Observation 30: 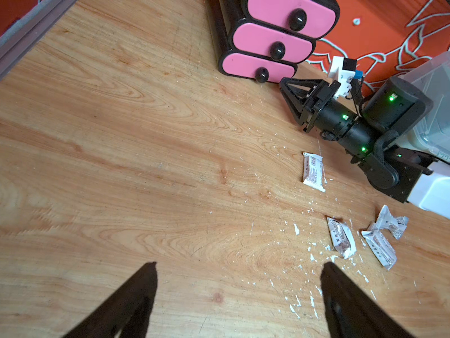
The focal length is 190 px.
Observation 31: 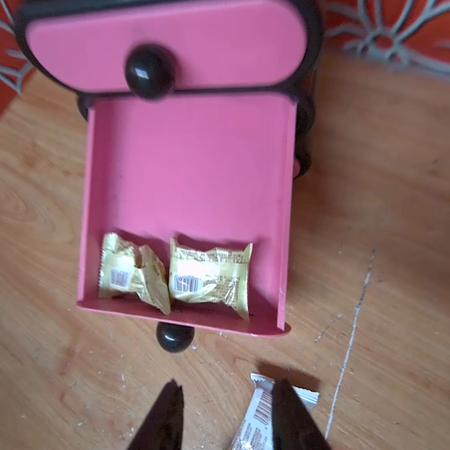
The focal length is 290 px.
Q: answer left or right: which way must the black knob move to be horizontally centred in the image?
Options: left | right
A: right
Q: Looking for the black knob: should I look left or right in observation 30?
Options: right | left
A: right
